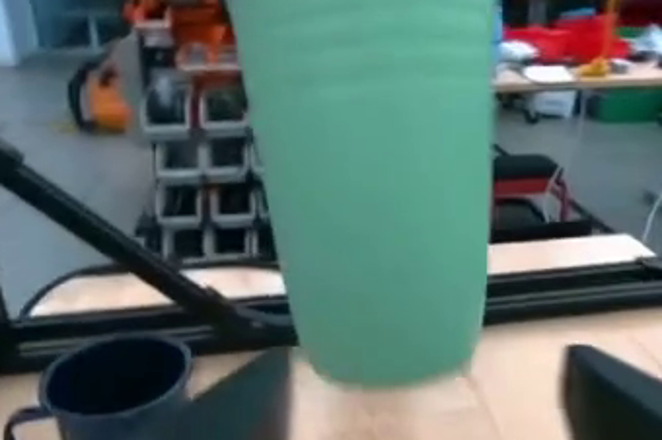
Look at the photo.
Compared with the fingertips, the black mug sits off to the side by 20 cm to the left.
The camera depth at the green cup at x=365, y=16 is 16 cm.
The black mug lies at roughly 46 cm from the camera.
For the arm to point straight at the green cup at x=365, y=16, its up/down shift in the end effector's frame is 6 cm up.
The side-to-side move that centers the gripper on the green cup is 1 cm to the left.
